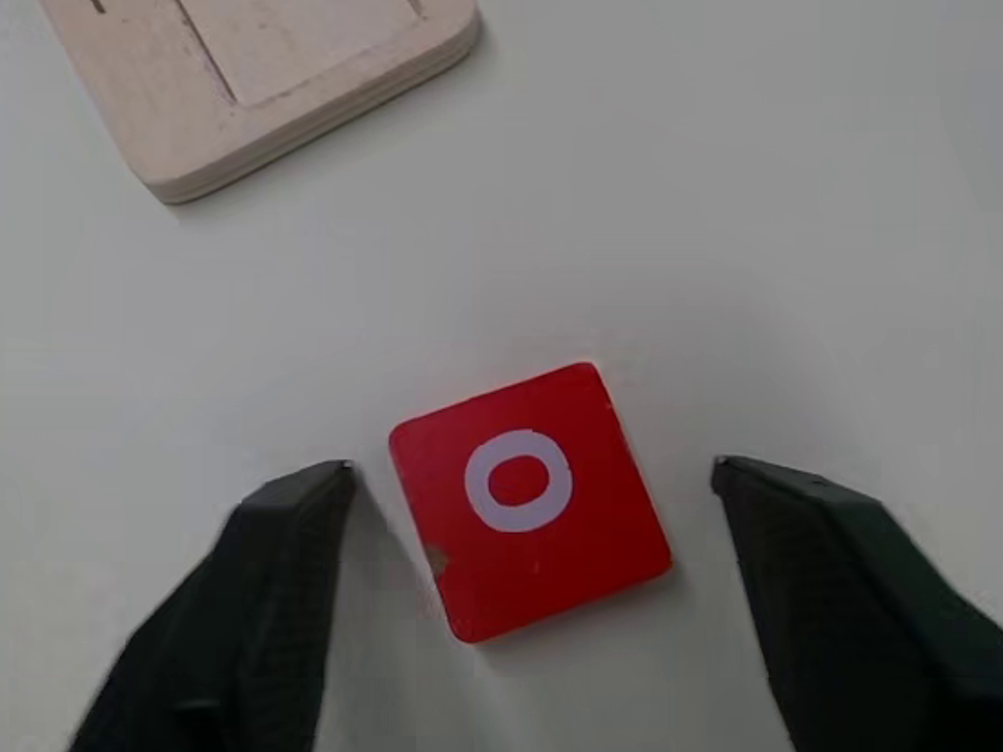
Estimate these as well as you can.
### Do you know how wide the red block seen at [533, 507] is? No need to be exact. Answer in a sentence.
The breadth of the red block seen at [533, 507] is about 3 cm.

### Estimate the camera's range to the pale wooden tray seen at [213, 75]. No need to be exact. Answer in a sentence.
The range from the camera to the pale wooden tray seen at [213, 75] is 11 cm.

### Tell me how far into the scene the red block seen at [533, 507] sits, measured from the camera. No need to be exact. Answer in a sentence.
In camera coordinates, the red block seen at [533, 507] has a depth of 10 cm.

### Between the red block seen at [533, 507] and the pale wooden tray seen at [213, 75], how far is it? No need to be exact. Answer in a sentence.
The distance from the pale wooden tray seen at [213, 75] to the red block seen at [533, 507] is 8 cm.

